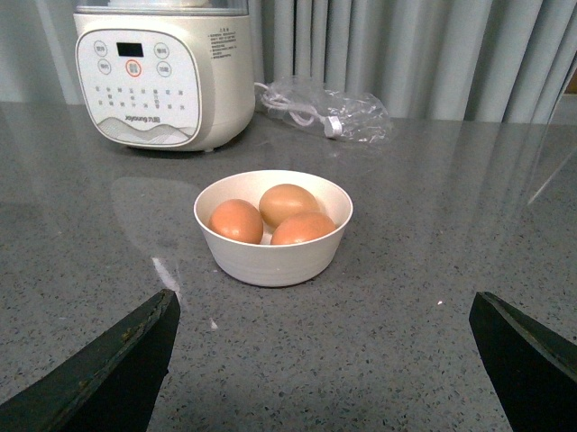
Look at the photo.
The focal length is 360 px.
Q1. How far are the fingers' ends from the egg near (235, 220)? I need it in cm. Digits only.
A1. 17.1

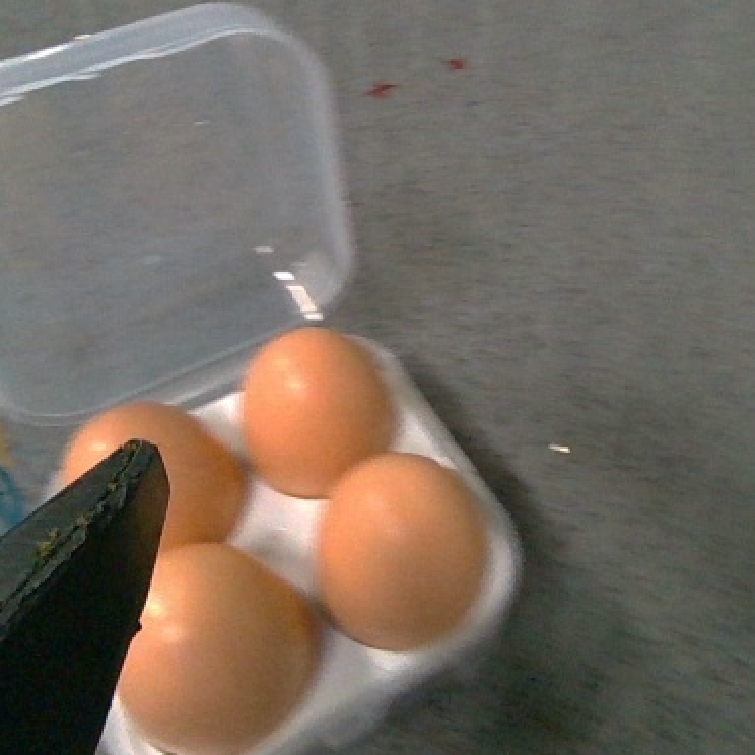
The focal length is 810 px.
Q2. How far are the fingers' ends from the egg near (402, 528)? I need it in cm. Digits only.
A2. 8.3

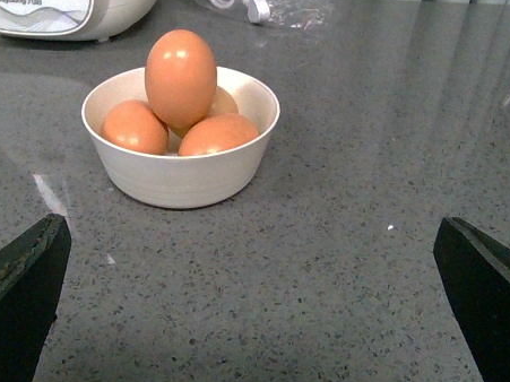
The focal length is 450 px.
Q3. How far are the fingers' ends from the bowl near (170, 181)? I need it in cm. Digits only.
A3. 14.2

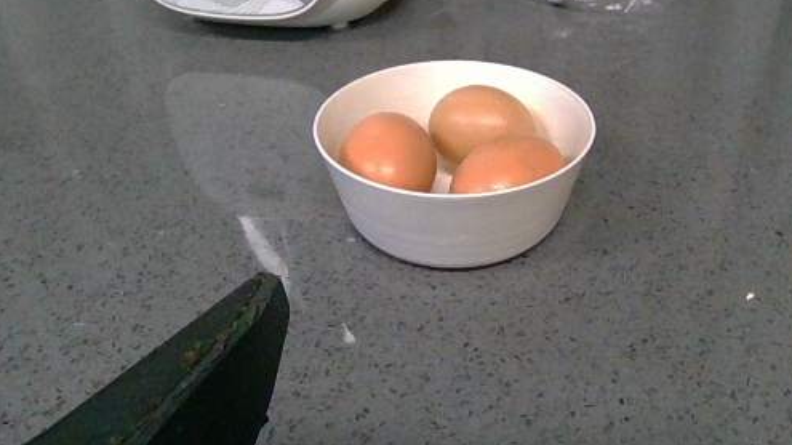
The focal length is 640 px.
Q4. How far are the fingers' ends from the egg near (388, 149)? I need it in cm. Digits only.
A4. 17.1

